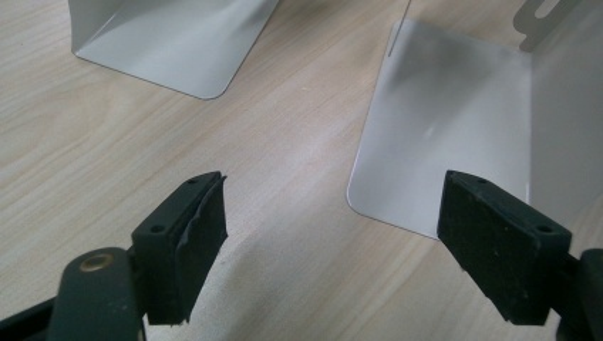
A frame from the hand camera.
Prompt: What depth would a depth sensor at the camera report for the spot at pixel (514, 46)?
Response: 19.6 centimeters.

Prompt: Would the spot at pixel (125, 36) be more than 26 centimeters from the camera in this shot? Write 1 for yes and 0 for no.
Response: 0

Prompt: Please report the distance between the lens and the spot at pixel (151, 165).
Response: 14.3 centimeters.

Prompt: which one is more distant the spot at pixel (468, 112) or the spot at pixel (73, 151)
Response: The spot at pixel (468, 112).

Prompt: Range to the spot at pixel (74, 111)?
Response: 15.3 centimeters.

